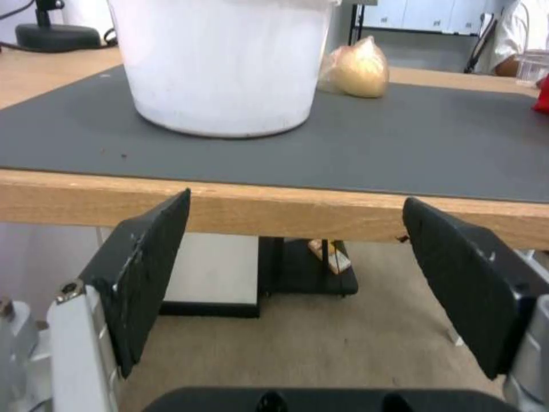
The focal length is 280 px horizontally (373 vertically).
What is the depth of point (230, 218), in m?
0.187
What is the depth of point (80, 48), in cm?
56.9
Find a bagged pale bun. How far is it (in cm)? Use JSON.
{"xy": [359, 73], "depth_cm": 39.4}
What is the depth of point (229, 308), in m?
1.112
